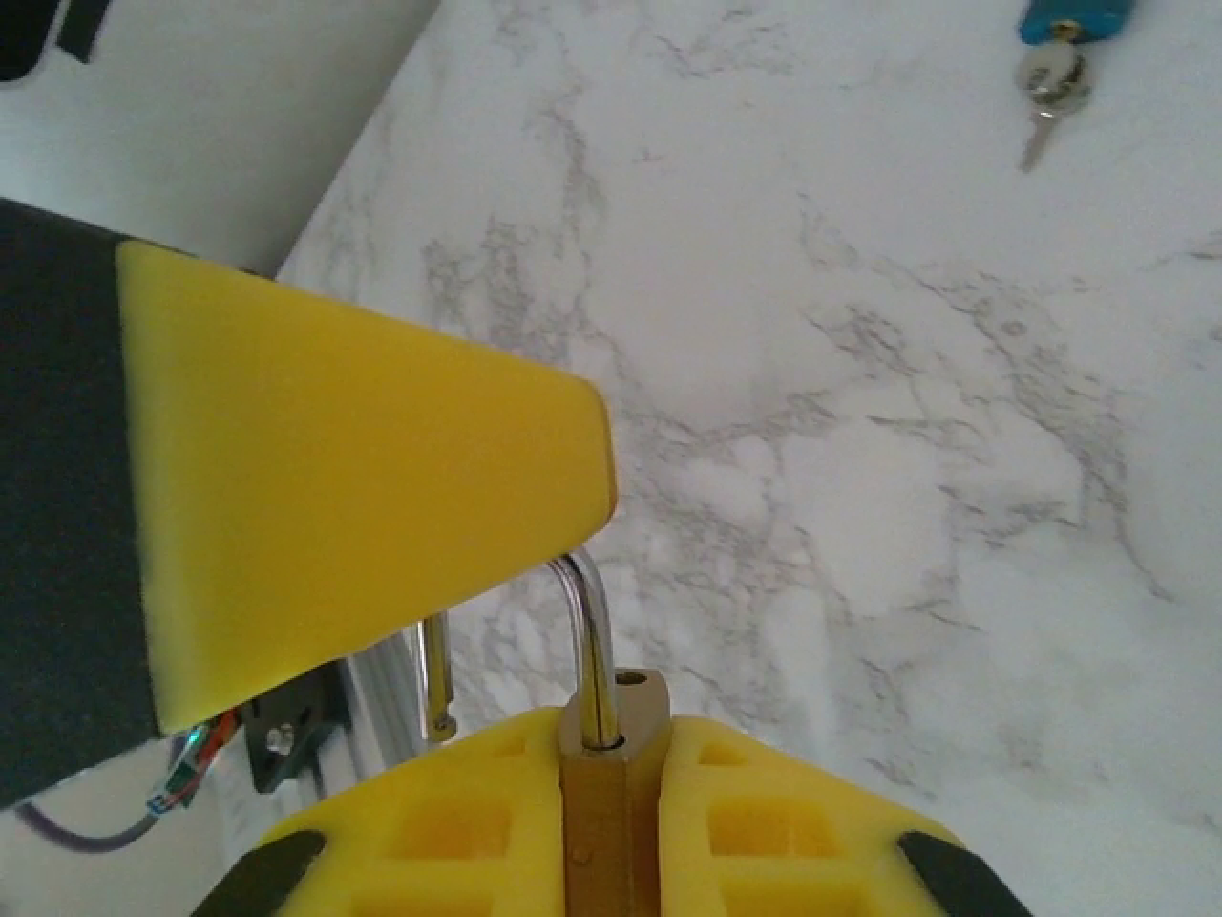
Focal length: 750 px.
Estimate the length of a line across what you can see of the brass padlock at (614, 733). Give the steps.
Physical span ≈ 1.3 cm
Edge pixels: (560, 735), (671, 731)
Span in pixels = sqrt((671 - 560)^2 + (735 - 731)^2) = 111 px
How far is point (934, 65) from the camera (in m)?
0.223
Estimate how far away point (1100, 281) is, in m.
0.178
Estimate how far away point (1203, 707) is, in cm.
14.6
